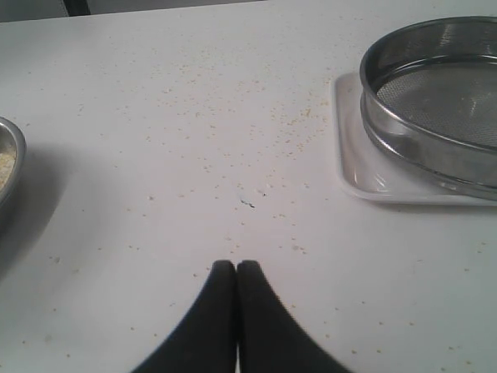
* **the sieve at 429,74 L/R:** right
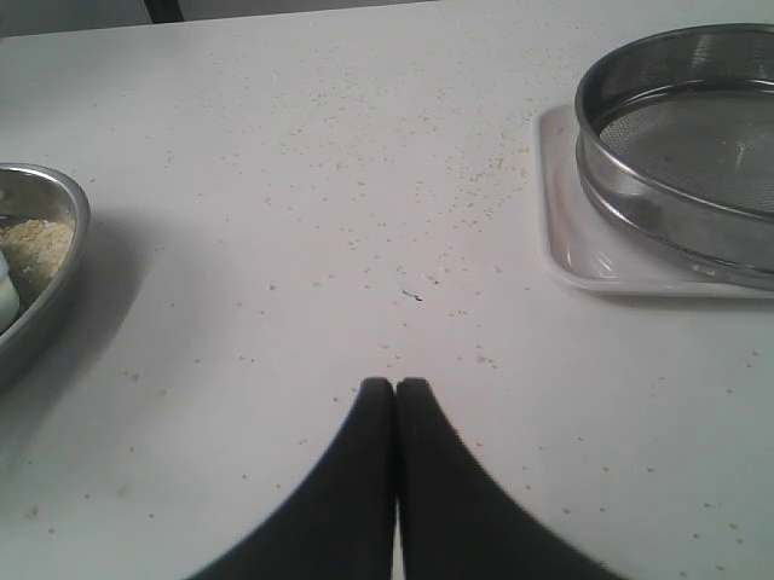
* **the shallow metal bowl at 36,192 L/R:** left
